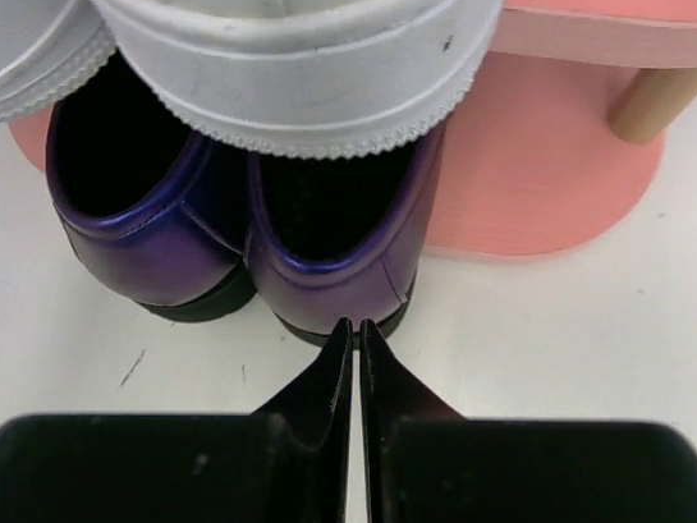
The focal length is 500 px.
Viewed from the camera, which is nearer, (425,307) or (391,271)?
(391,271)

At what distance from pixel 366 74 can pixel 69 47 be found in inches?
2.53

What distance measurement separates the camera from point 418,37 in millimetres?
73

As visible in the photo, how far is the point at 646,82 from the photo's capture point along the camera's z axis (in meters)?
0.24

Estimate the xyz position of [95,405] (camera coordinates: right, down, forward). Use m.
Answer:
(-0.142, 0.081, 0.282)

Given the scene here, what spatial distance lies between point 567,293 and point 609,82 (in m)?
0.12

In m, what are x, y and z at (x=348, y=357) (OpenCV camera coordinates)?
(0.000, 0.022, 0.116)

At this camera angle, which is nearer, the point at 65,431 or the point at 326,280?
the point at 65,431

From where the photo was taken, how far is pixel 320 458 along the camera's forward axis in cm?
4.4

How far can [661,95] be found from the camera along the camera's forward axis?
0.24 m

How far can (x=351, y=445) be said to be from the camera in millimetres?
104

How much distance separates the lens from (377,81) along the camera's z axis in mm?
77

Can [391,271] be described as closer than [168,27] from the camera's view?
No

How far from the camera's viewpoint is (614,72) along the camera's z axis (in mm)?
286

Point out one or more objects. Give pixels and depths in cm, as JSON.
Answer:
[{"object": "white sneakers", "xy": [298, 87], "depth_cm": 7.5}, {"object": "dark purple glossy shoes", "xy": [330, 258], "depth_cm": 16.1}, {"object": "shoe shelf", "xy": [537, 170], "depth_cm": 27.5}]

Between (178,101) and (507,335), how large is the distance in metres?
0.23

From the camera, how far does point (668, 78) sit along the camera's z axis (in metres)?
0.23

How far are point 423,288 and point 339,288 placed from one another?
127 millimetres
